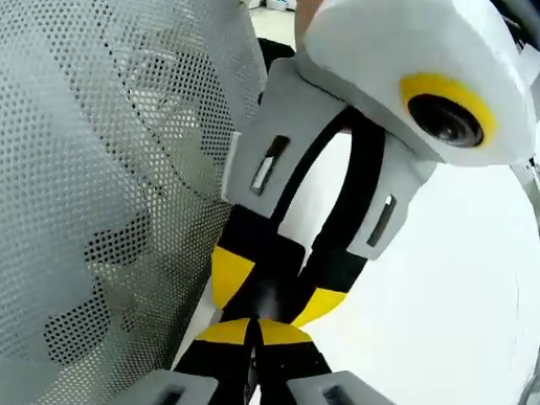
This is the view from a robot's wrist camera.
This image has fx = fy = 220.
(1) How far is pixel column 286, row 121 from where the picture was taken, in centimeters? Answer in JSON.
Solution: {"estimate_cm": 8}
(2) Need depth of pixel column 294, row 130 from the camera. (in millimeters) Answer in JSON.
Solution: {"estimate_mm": 82}
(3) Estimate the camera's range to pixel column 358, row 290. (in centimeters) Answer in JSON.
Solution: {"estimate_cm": 16}
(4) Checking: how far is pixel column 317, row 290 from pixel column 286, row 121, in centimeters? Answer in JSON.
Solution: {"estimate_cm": 8}
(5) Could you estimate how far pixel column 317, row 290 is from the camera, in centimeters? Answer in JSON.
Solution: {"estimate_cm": 11}
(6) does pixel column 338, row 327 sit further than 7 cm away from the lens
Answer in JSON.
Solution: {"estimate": true}
